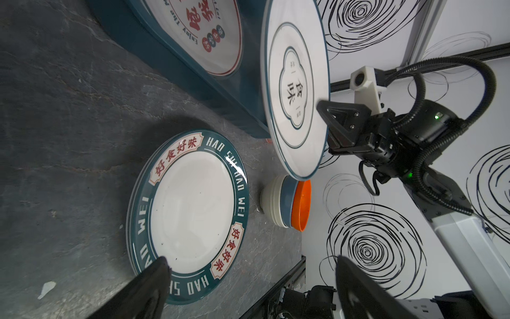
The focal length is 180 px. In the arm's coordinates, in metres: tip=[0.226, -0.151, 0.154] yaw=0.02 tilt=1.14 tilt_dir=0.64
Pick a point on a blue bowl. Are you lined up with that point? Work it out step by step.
Blue bowl: at (289, 185)
Spot straight below the gripper: (126, 232)
Gap right in the picture ≈ 0.280 m
Gap up in the picture ≈ 0.030 m
Picture right, in the arm's axes = (cos(yaw), sin(yaw)) = (cos(0.02), sin(0.02)) = (1.000, 0.020)
Picture up, in the arm's axes = (-sin(yaw), cos(yaw)) = (-0.020, 1.000)
Move = gap right × picture right + gap up × picture up = 0.280 × (1.000, 0.020) + 0.030 × (-0.020, 1.000) = (0.279, 0.036) m
New position = tip + move = (0.226, -0.151) + (0.279, 0.036) = (0.505, -0.115) m
Length of the move = √(0.279² + 0.036²) = 0.281 m
Lined up (within 0.02 m)? 0.281 ≥ 0.02, so no
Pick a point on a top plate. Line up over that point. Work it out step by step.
Top plate: at (294, 72)
Spot straight below the gripper: (126, 232)
Gap right in the picture ≈ 0.120 m
Gap up in the picture ≈ 0.164 m
Picture right, in the arm's axes = (cos(yaw), sin(yaw)) = (cos(0.02), sin(0.02)) = (1.000, 0.020)
Picture up, in the arm's axes = (-sin(yaw), cos(yaw)) = (-0.020, 1.000)
Move = gap right × picture right + gap up × picture up = 0.120 × (1.000, 0.020) + 0.164 × (-0.020, 1.000) = (0.117, 0.166) m
New position = tip + move = (0.226, -0.151) + (0.117, 0.166) = (0.343, 0.015) m
Length of the move = √(0.117² + 0.166²) = 0.203 m
Already lined up (within 0.02 m)? 0.203 ≥ 0.02, so no
